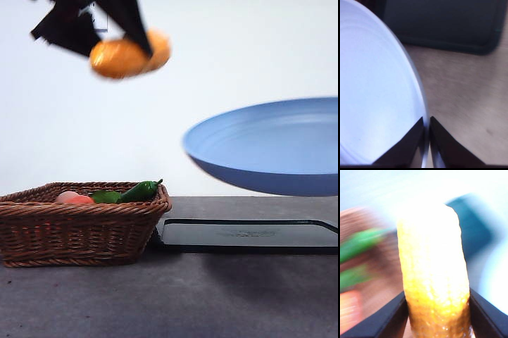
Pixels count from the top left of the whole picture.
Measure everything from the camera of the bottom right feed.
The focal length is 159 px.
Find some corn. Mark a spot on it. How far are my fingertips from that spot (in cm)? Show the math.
Where the fingertips would meet: pixel (440, 292), depth ≈ 12.3 cm
Corn: pixel (433, 275), depth ≈ 8.7 cm
Ahead = object depth - fingertip depth = 8.7 - 12.3 = -3.6 cm
Right of the fingertips ≈ -0.4 cm
Down from the fingertips ≈ -1.8 cm
Straight-line distance = √(ahead² + right² + down²) = √((-3.6)² + (-0.4)² + (-1.8)²) = 4.0 cm
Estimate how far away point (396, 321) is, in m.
0.093
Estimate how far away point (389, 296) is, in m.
0.296
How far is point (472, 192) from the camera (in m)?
0.493
